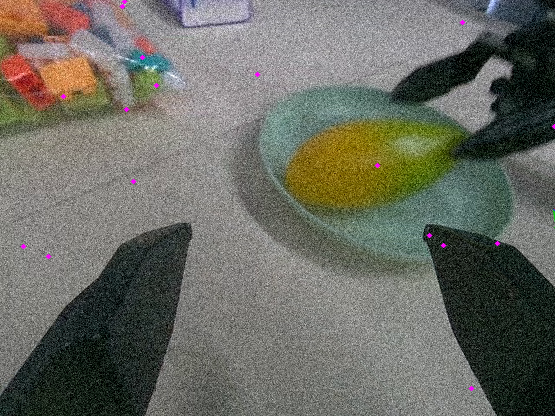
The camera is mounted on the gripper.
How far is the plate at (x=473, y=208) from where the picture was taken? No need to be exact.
It's about 252 mm away.
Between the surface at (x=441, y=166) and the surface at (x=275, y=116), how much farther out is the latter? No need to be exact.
Looks like 67 mm.
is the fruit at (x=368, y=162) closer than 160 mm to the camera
No.
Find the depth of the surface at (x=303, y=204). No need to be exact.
About 236 mm.
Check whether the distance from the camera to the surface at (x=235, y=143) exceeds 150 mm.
Yes.
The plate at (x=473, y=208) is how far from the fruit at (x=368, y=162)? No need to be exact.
107 mm
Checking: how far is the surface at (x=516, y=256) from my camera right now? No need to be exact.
The camera is 73 mm from the surface at (x=516, y=256).
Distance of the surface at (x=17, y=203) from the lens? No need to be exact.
The depth is 211 mm.
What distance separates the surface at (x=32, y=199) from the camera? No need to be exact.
The depth is 214 mm.
